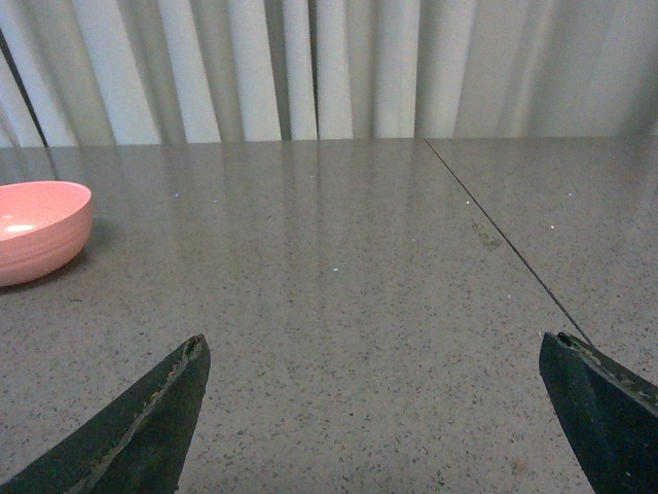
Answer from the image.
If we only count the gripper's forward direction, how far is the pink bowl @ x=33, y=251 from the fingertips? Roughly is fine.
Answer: 8in
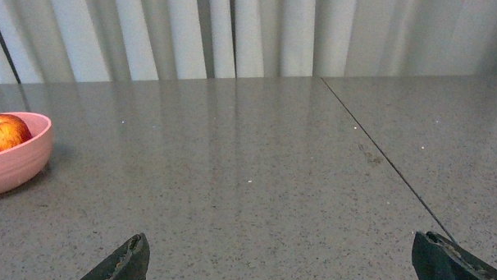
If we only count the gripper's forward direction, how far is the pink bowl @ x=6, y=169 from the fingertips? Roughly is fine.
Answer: 8in
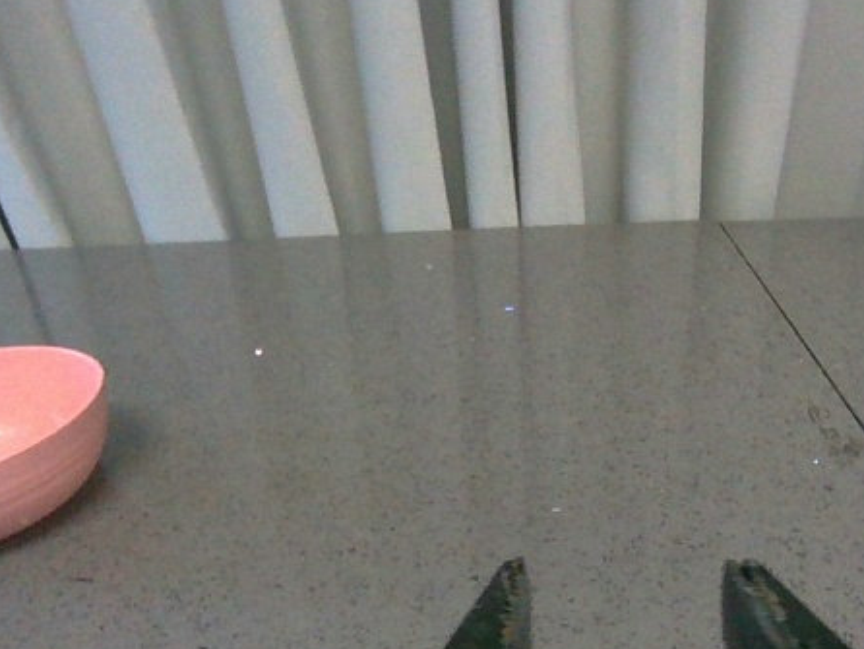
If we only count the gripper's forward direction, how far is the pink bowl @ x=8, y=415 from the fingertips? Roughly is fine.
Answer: 11in
